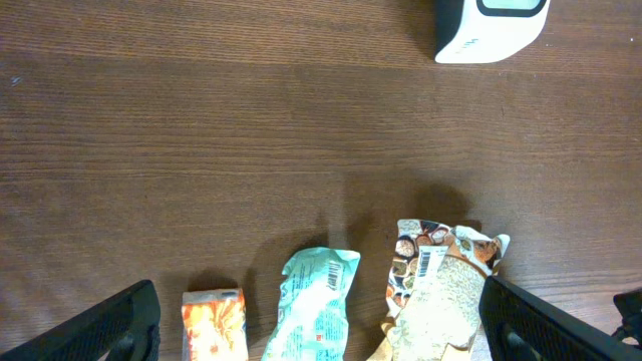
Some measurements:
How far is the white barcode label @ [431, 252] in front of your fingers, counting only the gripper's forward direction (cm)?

approximately 17.4 cm

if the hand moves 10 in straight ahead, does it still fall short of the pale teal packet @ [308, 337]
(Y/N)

N

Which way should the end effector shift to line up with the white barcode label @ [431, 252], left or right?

right

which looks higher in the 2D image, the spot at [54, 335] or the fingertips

the fingertips

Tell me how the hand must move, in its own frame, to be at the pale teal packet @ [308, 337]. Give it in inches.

0.5 in left, then 7.0 in down, then 5.0 in forward

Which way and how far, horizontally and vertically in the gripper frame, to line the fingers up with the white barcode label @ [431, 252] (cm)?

10.3 cm right, then 12.2 cm down

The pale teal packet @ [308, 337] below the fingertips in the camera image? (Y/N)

Y

